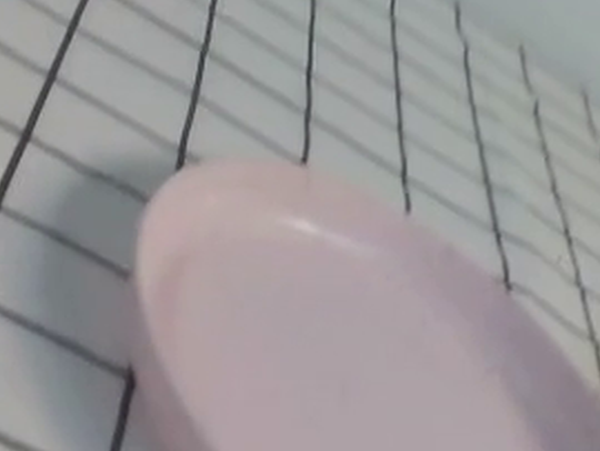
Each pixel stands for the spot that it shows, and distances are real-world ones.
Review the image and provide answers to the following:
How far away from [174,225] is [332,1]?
27.8cm

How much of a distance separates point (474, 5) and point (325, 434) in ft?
1.418

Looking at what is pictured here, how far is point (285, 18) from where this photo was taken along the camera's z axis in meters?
0.595

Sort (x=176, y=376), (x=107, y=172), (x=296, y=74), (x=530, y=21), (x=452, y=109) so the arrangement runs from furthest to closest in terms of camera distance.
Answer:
1. (x=530, y=21)
2. (x=452, y=109)
3. (x=296, y=74)
4. (x=107, y=172)
5. (x=176, y=376)

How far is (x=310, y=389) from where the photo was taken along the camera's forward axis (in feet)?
1.286

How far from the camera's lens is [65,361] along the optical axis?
346mm

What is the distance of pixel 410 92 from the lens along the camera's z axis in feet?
2.034

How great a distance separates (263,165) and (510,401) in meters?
0.116

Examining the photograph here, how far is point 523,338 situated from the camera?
1.531 ft

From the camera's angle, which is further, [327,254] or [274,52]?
[274,52]

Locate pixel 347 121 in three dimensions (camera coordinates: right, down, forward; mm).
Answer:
(19, -43, 552)

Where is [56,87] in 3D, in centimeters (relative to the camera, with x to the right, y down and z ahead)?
(-7.7, -4.4, 44.0)

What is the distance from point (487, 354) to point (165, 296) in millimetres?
134

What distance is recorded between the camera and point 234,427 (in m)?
0.361

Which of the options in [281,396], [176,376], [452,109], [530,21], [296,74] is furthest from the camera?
[530,21]

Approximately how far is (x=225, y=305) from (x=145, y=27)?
0.493 ft

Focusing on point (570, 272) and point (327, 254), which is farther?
point (570, 272)

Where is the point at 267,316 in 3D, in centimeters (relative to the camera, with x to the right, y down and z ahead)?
(-1.0, 2.7, 40.6)

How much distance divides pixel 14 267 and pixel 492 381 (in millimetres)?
174

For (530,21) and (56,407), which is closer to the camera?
(56,407)

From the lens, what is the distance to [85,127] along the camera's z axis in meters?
0.433

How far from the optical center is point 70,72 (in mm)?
451

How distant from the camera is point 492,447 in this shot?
1.399 feet
